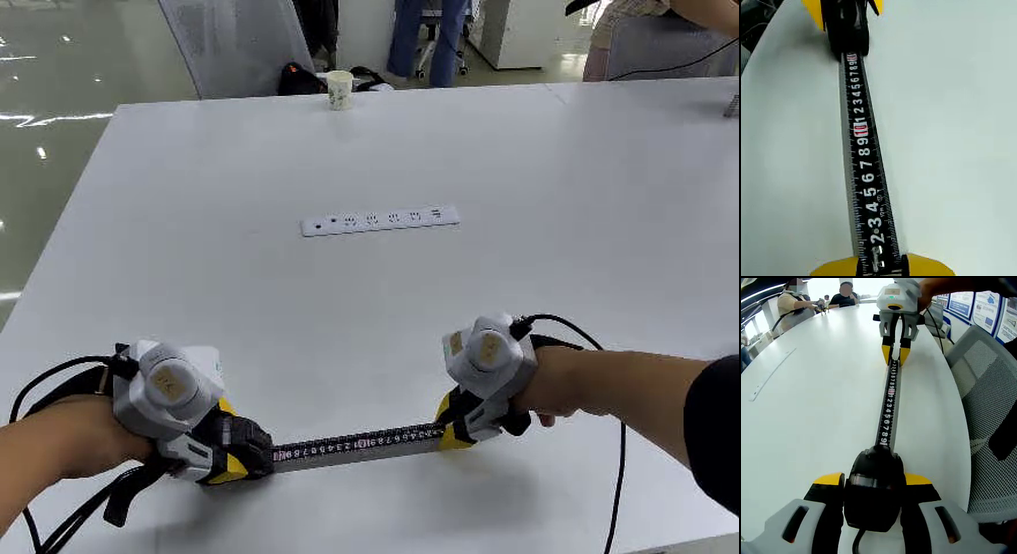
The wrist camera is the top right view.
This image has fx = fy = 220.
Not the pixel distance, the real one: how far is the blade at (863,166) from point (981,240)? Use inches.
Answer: About 3.8 inches.
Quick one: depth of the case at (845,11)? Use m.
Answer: The camera is 0.209 meters from the case at (845,11).
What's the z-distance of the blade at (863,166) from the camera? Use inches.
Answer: I'd say 5.6 inches.
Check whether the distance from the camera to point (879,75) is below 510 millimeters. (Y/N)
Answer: Y
